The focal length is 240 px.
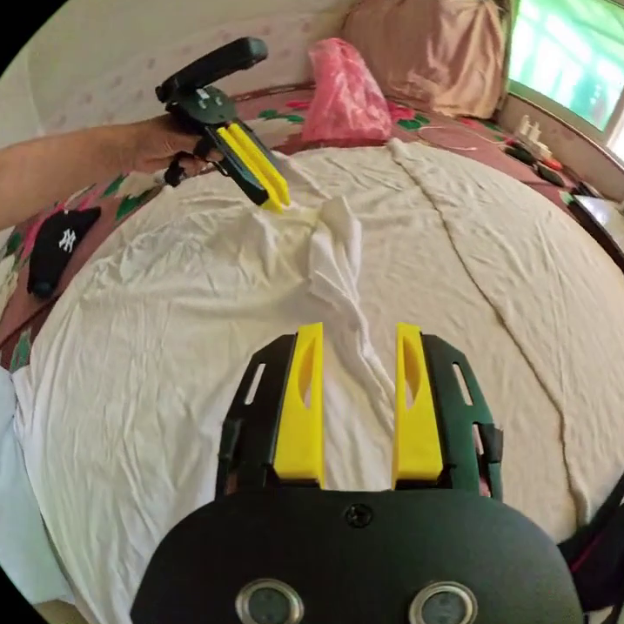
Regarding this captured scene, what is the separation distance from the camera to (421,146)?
49.3 centimetres

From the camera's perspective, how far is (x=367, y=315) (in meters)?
0.261

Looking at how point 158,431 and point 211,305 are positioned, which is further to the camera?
point 211,305

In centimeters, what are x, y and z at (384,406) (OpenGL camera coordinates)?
(6.6, -8.9, -21.0)

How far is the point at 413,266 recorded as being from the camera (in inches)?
11.58

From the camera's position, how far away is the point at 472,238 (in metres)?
0.317

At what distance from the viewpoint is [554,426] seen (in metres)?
0.168

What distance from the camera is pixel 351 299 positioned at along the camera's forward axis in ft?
0.880

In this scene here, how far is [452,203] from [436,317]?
0.250m

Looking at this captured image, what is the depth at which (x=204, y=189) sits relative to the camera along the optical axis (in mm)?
438

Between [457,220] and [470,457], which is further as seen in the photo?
[457,220]

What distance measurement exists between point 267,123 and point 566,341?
1277mm

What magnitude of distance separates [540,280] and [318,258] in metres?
0.347

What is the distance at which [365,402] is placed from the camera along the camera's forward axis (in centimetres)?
21.4

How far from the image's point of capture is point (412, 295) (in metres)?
0.272

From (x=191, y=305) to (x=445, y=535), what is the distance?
1.044ft

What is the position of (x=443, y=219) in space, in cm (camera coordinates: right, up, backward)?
(20.5, 15.3, -33.9)

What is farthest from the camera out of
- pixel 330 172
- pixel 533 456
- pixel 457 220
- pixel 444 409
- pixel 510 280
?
pixel 330 172

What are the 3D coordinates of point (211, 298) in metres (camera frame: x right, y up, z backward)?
(-0.123, 0.018, -0.291)

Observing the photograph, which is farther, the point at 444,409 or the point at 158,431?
the point at 158,431

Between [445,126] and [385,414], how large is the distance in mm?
1281

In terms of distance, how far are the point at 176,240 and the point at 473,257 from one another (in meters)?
0.450

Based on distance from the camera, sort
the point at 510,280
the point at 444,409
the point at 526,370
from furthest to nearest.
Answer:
the point at 510,280 → the point at 526,370 → the point at 444,409
